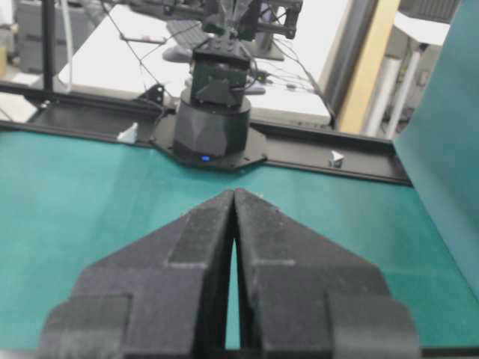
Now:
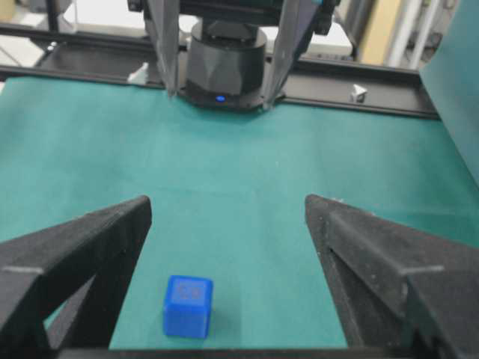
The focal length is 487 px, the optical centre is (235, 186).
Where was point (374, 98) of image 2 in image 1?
[351, 164]
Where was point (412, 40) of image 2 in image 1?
[388, 114]
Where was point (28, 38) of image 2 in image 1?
[21, 95]
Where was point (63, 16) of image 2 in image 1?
[57, 76]
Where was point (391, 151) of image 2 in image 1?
[367, 214]
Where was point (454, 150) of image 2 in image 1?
[426, 215]
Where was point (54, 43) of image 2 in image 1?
[47, 102]
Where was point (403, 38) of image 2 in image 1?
[379, 111]
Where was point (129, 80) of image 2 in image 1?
[119, 138]
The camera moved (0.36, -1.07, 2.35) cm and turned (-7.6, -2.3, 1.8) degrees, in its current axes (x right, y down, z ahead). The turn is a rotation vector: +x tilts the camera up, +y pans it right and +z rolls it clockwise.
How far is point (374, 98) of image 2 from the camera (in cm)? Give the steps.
In image 1: (351, 164)
Lens distortion: small
Without the rotation = (351, 164) rotated by (7.6, 2.3, -1.8) degrees = (372, 94)
Shift in y = 94 - 98 = -4 px, too small to triangulate
Estimated depth ≈ 79.6 cm
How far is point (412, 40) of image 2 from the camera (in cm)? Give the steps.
In image 1: (388, 114)
Lens distortion: small
Without the rotation = (388, 114) rotated by (7.6, 2.3, -1.8) degrees = (411, 39)
Shift in x = 411 - 412 = -1 px, too small to triangulate
Estimated depth ≈ 180.1 cm
